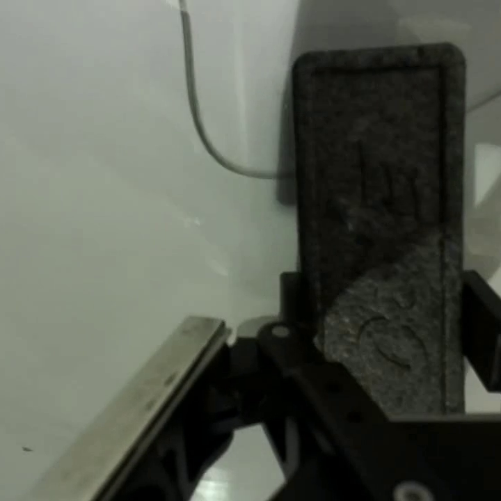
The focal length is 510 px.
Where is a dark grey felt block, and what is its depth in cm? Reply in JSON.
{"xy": [379, 96], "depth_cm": 14.8}
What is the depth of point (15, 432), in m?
0.239
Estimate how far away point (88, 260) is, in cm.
20.2
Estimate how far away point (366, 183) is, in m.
0.152
